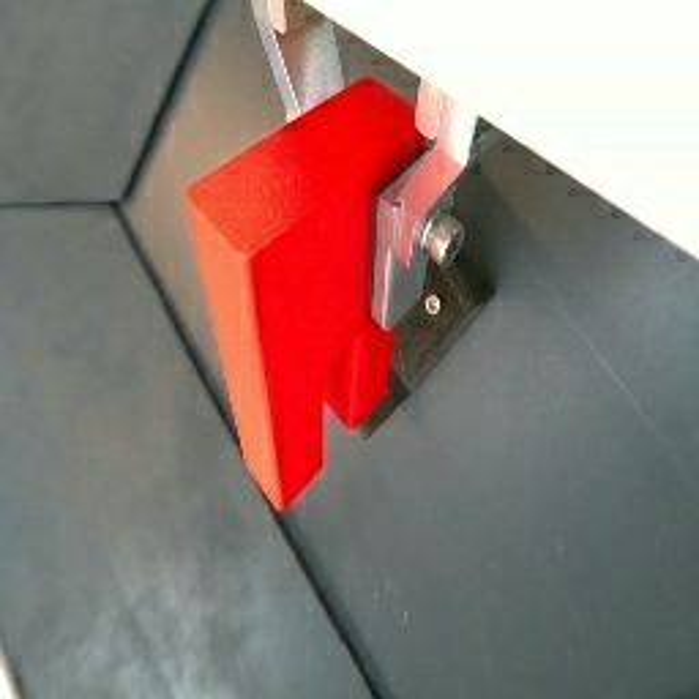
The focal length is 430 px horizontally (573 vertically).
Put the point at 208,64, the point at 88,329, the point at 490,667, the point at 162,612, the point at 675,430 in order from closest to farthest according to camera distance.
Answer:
the point at 675,430, the point at 490,667, the point at 162,612, the point at 208,64, the point at 88,329

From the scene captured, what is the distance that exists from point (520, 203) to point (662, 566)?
180 mm

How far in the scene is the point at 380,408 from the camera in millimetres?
290

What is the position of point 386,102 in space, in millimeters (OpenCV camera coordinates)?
(12, -51, 116)

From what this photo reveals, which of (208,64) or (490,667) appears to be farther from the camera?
(208,64)

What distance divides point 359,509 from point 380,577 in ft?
0.142

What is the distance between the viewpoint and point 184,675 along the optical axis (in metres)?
0.324

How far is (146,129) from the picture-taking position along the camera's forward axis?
39.1 cm

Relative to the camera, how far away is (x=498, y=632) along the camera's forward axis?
293mm

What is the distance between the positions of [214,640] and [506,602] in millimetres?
221

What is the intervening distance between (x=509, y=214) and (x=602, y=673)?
22.4 cm

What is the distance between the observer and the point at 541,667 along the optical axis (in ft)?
0.926

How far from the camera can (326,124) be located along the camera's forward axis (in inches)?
4.37

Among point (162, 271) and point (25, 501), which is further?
point (162, 271)

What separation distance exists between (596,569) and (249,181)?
27.5 cm

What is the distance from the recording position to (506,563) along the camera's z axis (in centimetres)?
28.7

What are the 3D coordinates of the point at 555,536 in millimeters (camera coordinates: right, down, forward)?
(137, 90, 270)

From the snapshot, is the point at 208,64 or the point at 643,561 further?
the point at 208,64

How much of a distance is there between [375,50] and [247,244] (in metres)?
0.248

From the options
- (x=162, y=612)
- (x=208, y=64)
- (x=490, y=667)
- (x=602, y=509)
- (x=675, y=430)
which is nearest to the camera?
(x=675, y=430)

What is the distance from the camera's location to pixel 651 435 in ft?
0.792

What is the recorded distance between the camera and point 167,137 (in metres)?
0.391

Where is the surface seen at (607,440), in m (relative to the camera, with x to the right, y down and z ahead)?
(0.159, 0.041, 0.252)
